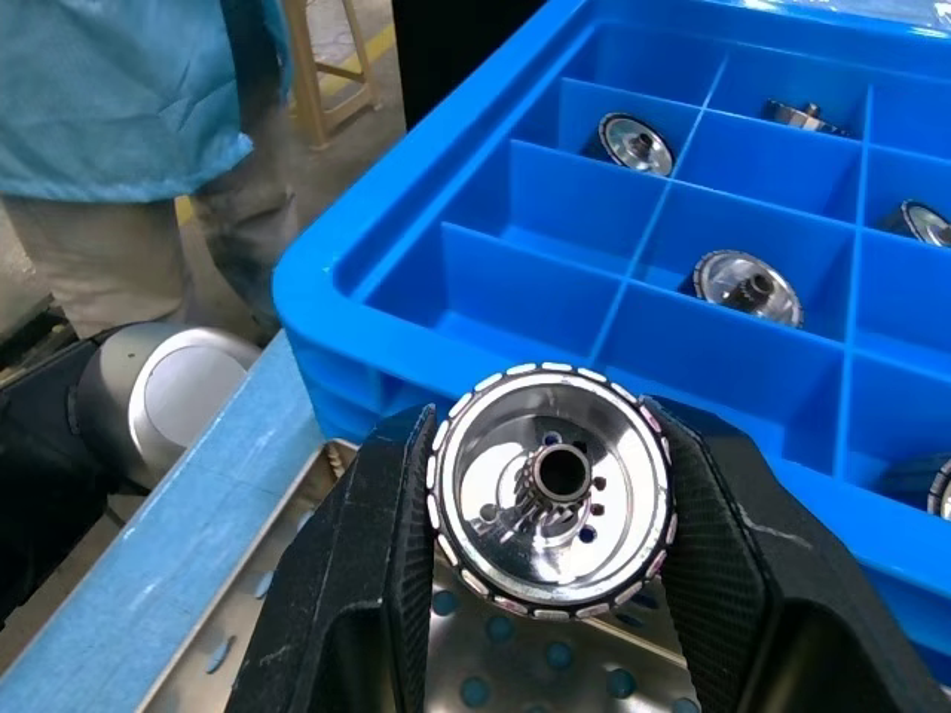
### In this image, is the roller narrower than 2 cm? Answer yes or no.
no

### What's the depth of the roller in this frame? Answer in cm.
7.9 cm

